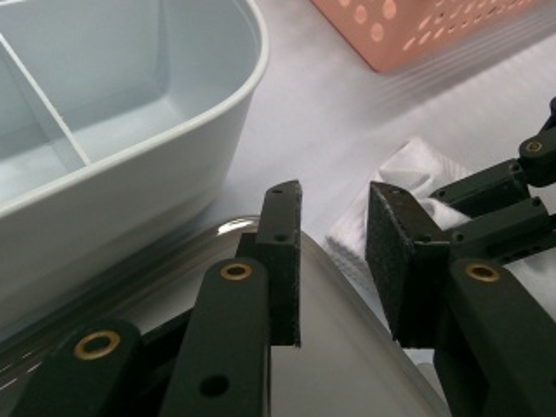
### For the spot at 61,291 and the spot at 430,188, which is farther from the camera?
the spot at 430,188

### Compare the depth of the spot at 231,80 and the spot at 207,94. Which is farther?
the spot at 207,94

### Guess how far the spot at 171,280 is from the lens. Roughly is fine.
147 mm

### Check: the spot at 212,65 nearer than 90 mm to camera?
no

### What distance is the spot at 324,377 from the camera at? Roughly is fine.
144 mm

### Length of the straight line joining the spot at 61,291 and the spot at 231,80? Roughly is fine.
90 mm

